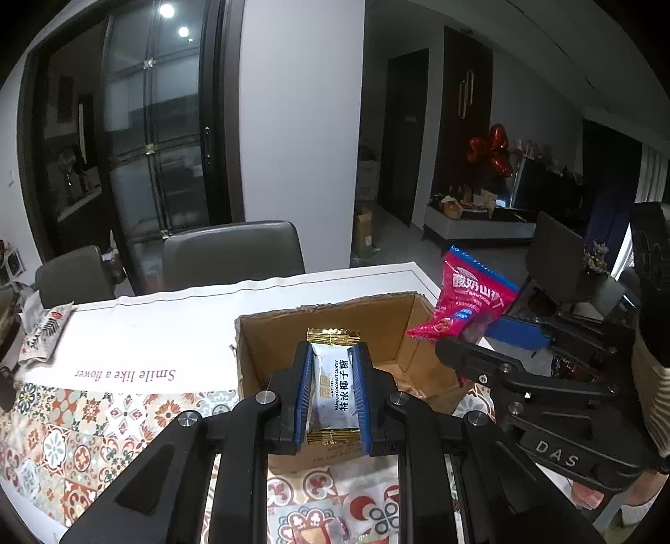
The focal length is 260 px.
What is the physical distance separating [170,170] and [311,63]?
0.894 metres

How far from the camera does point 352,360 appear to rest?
120mm

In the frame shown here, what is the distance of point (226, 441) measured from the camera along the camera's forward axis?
0.192 ft

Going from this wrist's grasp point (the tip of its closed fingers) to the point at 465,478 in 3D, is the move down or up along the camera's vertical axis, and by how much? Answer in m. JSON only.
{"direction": "down", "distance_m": 0.023}

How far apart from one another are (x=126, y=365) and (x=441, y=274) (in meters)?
2.128

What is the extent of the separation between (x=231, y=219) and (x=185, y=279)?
0.776 m

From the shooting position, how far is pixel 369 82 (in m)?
2.624

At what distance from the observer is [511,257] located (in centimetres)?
234.4

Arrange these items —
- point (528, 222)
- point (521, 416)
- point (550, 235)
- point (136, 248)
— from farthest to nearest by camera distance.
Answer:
point (528, 222)
point (136, 248)
point (550, 235)
point (521, 416)

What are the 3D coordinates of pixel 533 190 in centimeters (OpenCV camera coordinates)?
(261.8, -122.3, 242.5)

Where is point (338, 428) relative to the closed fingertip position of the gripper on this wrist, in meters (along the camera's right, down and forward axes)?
(0.003, 0.032, -0.023)

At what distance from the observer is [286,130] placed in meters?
1.049

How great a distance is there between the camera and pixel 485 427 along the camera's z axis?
0.202 feet

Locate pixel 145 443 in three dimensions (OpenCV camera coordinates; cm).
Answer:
(-27.6, 23.5, 25.0)

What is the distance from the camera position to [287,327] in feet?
0.974

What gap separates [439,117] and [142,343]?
2.621 metres

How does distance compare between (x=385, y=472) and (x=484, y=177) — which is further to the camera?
(x=484, y=177)

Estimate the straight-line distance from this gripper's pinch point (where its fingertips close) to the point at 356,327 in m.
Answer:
0.203

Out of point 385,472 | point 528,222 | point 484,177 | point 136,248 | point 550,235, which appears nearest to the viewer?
point 385,472

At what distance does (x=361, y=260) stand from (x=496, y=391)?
155.5 centimetres

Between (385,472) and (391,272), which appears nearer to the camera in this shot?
(385,472)

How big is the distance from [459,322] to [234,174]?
1242 millimetres

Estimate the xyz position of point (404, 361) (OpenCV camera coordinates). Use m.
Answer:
(0.113, 0.120, 0.379)

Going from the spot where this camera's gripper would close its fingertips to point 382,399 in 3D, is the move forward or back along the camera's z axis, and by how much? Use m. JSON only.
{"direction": "back", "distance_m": 0.046}

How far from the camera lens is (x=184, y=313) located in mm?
488

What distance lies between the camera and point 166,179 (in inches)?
42.75

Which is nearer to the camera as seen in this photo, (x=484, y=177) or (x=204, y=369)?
(x=204, y=369)
